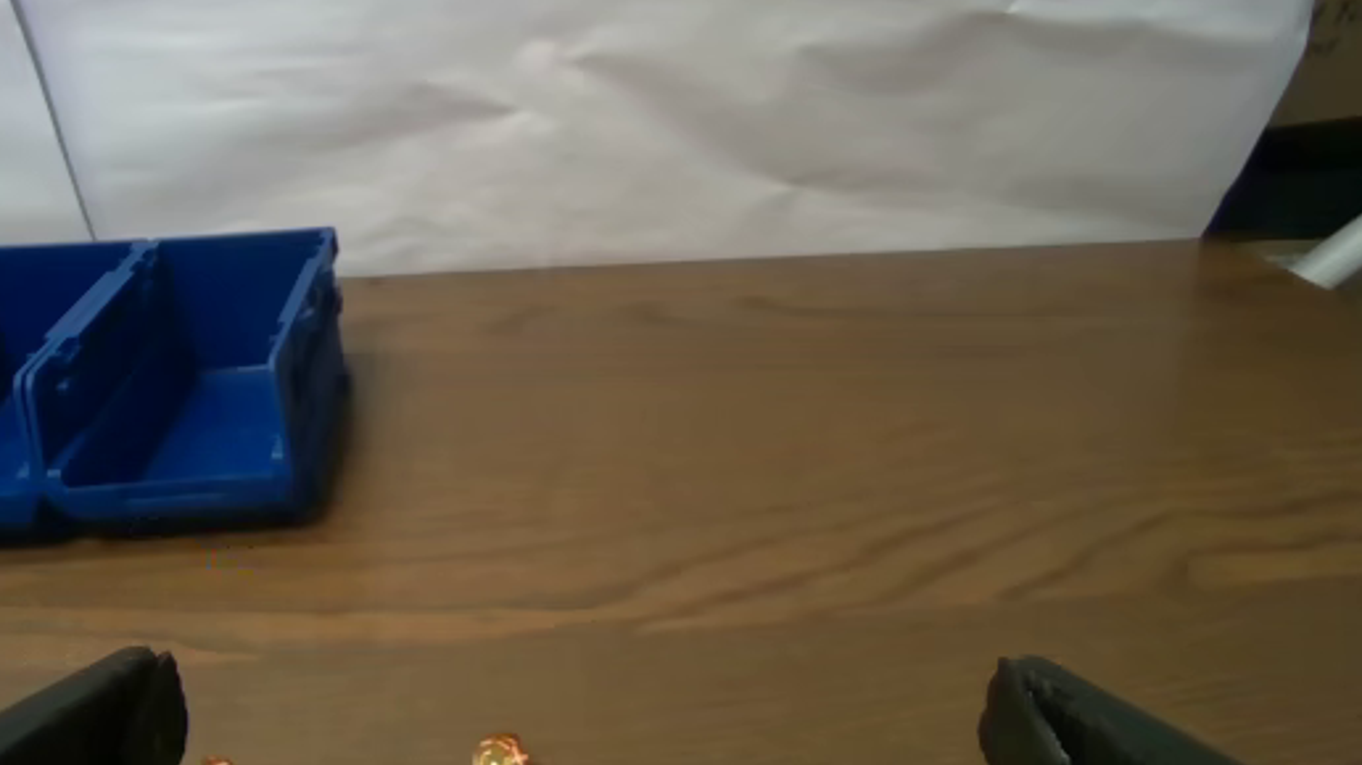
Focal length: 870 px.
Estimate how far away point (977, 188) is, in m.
0.612
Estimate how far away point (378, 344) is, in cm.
52.4
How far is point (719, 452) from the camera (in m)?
0.421
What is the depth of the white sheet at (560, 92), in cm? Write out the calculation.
Physical size ≈ 80.8 cm
Edge pixels: (59, 92), (1281, 92)
Size in pixels = 1281 - 59 = 1222 px
Depth = focal length * physical size / size in pixels = 870 * 80.8 / 1222 = 57.5 cm
